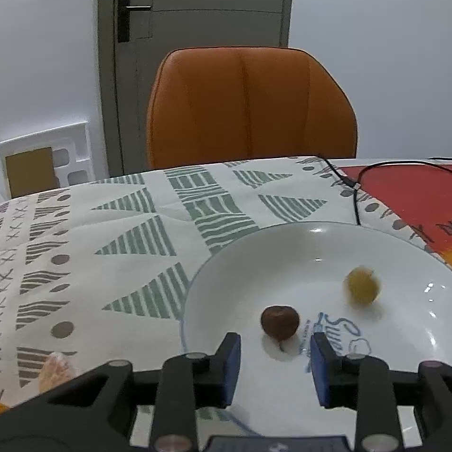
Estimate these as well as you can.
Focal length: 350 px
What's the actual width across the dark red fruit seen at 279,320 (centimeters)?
~2.6 centimeters.
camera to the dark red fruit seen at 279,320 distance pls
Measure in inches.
~8.8 inches.
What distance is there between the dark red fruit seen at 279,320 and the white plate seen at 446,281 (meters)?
~0.135 meters.
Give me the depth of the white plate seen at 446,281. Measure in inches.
~10.0 inches.
